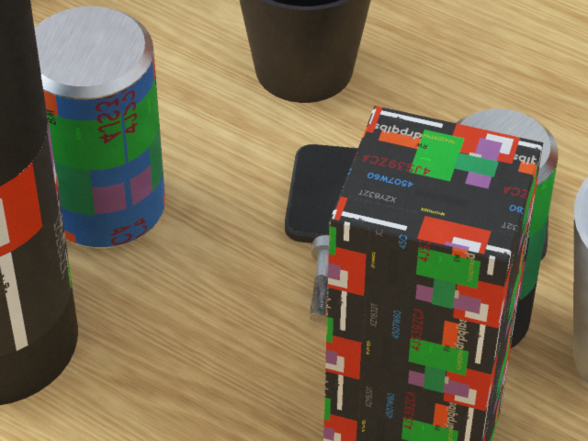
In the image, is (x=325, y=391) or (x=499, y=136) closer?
(x=499, y=136)

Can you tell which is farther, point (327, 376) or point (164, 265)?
point (164, 265)

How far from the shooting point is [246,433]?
0.875m

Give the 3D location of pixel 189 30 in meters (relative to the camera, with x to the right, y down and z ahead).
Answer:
(-0.063, -0.114, 1.065)

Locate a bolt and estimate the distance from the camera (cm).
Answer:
(320, 278), 92.5 cm

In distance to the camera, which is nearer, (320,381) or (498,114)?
(498,114)

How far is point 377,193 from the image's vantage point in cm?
71.7

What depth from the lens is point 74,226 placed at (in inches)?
36.90

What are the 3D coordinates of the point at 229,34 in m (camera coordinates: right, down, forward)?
(-0.039, -0.112, 1.063)

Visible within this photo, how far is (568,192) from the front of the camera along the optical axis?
0.980 meters

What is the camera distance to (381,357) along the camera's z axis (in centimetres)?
76.6

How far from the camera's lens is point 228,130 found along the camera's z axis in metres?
1.011

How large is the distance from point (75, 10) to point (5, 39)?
17.8 cm

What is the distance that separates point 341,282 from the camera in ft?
2.414

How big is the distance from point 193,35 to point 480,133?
359 millimetres

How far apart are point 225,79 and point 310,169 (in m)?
0.094

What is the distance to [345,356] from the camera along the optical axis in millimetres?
773

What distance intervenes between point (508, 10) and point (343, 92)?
0.124 metres
